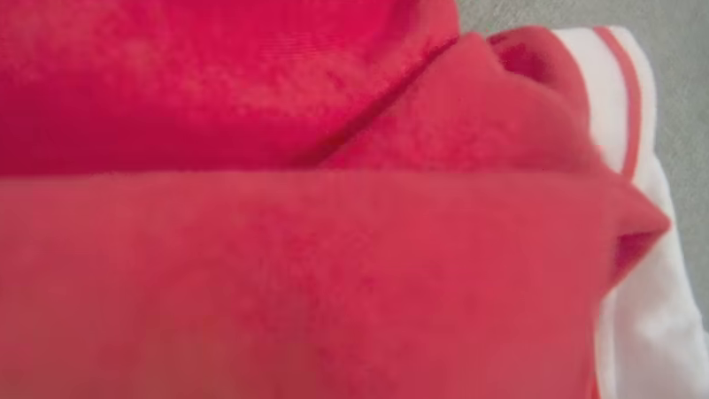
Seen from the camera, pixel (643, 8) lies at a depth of 21.5 centimeters.
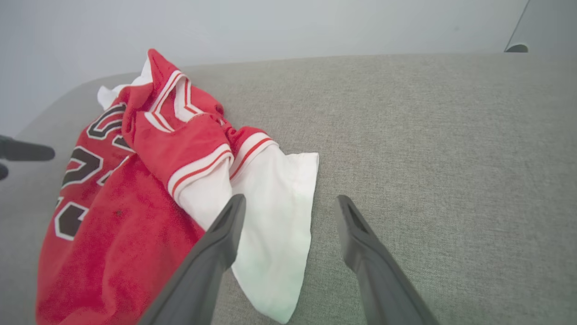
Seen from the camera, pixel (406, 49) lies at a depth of 46.9 centimeters.
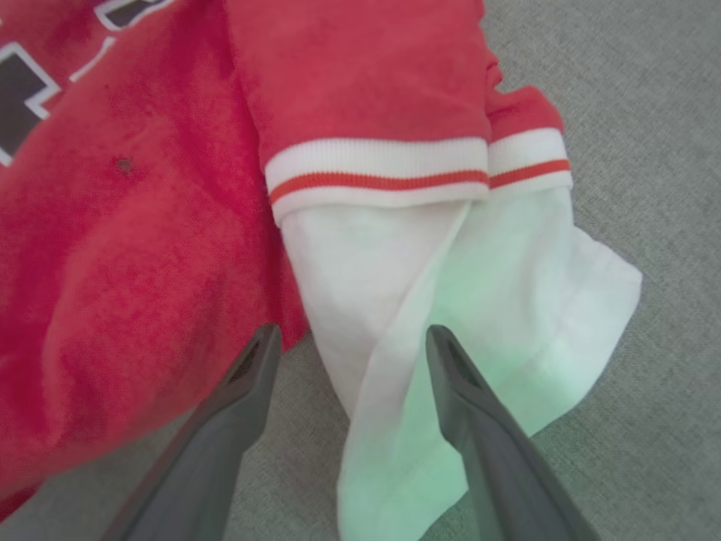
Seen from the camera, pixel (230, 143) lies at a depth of 10.4 centimeters.
